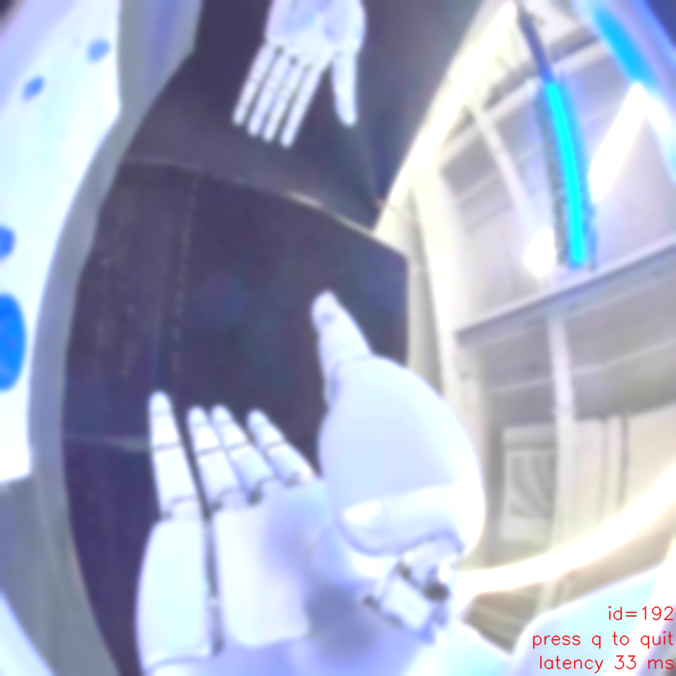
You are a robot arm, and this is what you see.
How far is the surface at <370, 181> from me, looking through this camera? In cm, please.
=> 101.0
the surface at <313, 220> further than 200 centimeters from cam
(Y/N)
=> N
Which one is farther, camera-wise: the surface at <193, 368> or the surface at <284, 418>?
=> surface at <284, 418>
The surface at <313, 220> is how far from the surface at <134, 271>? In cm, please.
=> 72.2
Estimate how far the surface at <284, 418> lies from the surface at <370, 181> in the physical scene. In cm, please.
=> 98.6
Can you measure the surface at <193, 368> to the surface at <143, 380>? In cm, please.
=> 17.3
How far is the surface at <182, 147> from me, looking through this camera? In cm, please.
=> 58.9
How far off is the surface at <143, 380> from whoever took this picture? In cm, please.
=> 53.0
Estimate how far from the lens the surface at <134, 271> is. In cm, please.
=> 51.5
